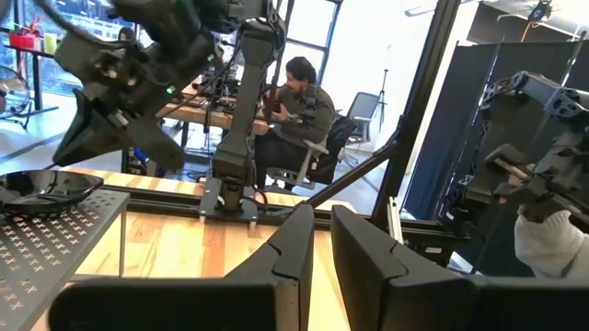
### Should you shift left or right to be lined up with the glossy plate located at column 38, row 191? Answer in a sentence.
For alignment with the glossy plate located at column 38, row 191, the direction of travel is left.

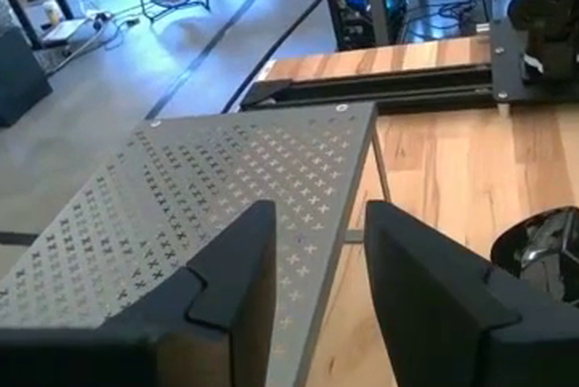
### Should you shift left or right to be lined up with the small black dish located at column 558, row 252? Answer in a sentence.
For alignment with the small black dish located at column 558, row 252, the direction of travel is right.

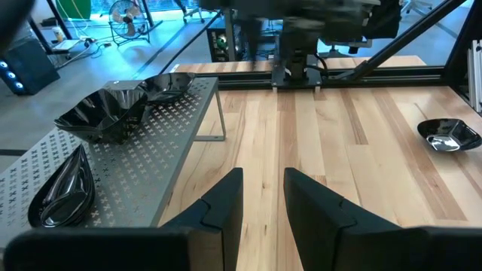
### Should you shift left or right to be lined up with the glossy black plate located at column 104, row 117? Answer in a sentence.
For alignment with the glossy black plate located at column 104, row 117, the direction of travel is left.

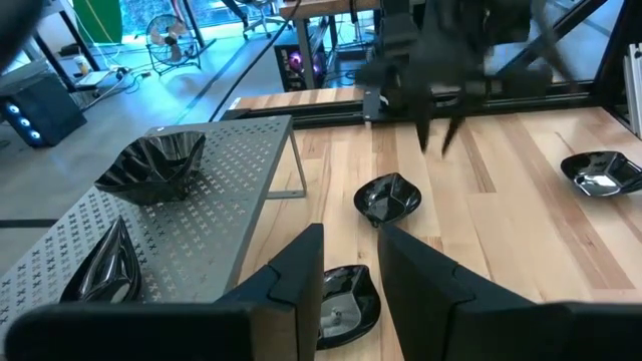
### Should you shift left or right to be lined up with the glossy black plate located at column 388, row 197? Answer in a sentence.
For alignment with the glossy black plate located at column 388, row 197, the direction of travel is right.

